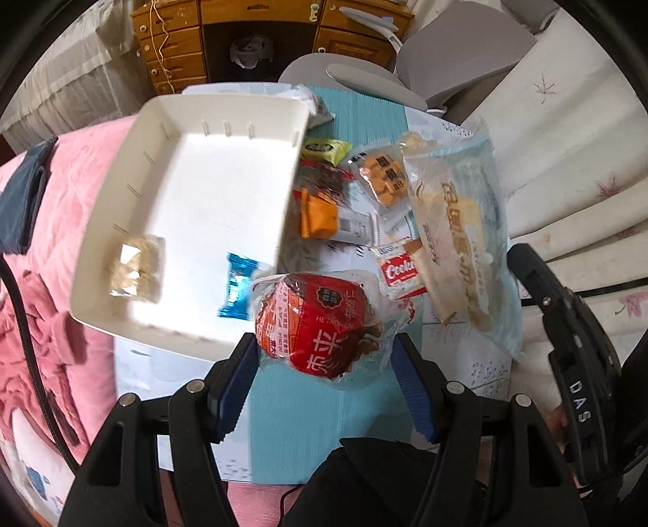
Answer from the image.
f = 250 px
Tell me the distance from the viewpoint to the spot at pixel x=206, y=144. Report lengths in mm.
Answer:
around 321 mm
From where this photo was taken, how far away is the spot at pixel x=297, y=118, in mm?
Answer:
around 288 mm
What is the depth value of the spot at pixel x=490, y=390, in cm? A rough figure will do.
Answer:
around 34 cm
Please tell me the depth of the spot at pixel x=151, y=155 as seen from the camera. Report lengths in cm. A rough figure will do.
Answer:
around 29 cm
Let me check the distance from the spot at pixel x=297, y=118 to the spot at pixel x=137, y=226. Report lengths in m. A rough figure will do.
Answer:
around 0.27 m
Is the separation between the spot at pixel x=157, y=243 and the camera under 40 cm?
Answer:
yes
